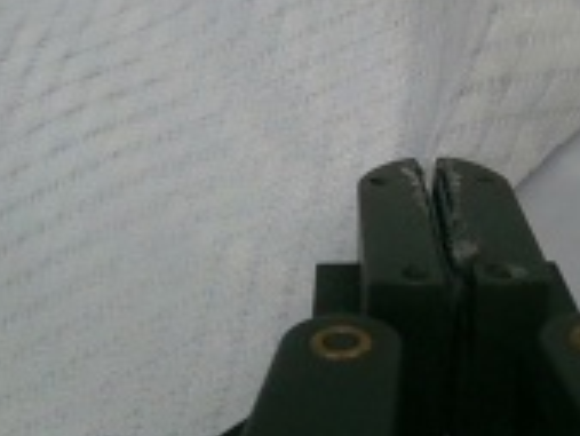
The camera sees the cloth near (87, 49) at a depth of 5.8 inches.
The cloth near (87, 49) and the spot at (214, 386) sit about 3.0 inches from each other.
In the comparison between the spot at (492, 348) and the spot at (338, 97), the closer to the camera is the spot at (492, 348).
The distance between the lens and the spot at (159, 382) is 4.1 inches.
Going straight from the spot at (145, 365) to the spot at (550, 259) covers 2.4 inches.
